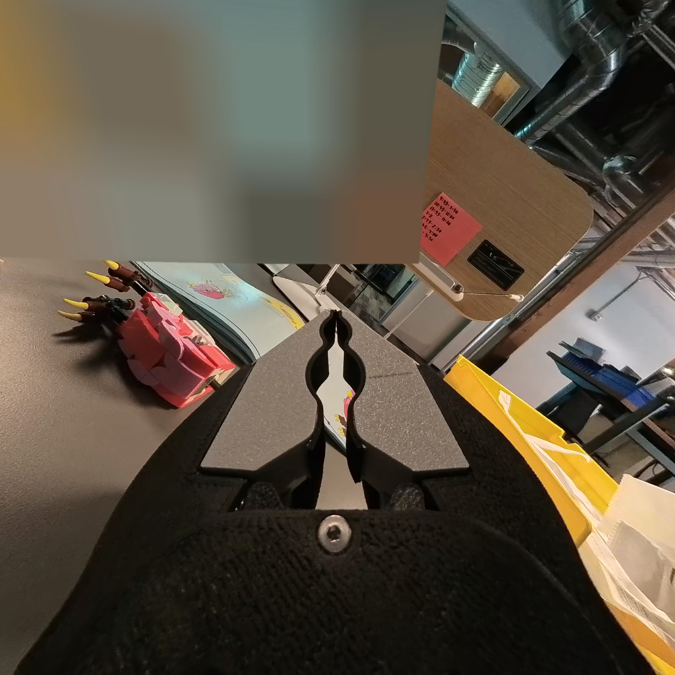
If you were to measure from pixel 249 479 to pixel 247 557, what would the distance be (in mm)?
18

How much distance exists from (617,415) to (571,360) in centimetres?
51.6

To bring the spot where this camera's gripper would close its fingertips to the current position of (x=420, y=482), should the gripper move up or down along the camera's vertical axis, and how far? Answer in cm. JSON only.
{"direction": "down", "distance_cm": 4.6}

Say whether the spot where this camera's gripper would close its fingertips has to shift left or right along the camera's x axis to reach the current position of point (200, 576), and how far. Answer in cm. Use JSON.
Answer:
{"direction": "left", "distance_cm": 2.1}

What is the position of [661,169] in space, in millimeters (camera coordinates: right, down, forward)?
(2828, -1465, 2472)

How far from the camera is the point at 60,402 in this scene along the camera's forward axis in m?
0.129

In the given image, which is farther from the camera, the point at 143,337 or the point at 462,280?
the point at 462,280

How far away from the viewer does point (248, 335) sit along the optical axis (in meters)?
0.240

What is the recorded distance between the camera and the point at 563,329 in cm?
430.8

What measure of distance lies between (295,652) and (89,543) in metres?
0.109

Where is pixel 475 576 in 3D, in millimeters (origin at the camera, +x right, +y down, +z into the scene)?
(22, 38, 45)

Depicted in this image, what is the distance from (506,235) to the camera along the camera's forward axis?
1.309 ft

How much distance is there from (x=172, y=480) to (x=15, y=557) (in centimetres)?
8.0

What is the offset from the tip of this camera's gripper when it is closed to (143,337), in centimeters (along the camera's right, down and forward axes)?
(-10.7, 1.4, 0.4)

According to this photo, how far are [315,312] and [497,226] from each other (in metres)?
0.290

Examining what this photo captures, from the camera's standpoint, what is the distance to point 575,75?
2206mm

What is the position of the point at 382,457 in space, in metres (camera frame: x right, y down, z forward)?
(0.011, 0.029, 0.067)

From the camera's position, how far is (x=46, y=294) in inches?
6.49

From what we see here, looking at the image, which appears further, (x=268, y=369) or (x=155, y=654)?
(x=268, y=369)

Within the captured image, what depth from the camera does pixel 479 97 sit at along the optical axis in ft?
11.128

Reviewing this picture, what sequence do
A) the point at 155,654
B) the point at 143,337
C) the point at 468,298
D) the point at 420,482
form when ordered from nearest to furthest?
the point at 155,654, the point at 420,482, the point at 143,337, the point at 468,298

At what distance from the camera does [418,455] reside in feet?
0.221

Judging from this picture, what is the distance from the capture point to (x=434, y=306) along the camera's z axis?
4054 mm

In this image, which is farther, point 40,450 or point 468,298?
point 468,298

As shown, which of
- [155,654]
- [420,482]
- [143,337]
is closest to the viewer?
[155,654]

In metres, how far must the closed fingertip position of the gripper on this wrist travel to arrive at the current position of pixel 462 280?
0.314

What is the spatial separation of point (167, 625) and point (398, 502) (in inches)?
1.63
